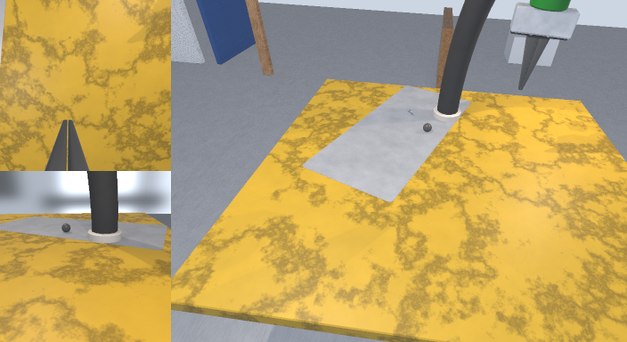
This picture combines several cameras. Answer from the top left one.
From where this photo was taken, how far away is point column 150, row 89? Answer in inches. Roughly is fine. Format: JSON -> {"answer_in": 14}
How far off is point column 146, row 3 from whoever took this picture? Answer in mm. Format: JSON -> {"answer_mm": 290}
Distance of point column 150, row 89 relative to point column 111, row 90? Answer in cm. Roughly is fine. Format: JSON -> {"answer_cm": 10}
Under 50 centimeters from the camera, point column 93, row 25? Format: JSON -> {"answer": true}
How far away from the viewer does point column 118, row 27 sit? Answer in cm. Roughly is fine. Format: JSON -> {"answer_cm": 30}
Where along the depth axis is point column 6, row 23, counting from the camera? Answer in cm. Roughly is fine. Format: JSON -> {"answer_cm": 27}
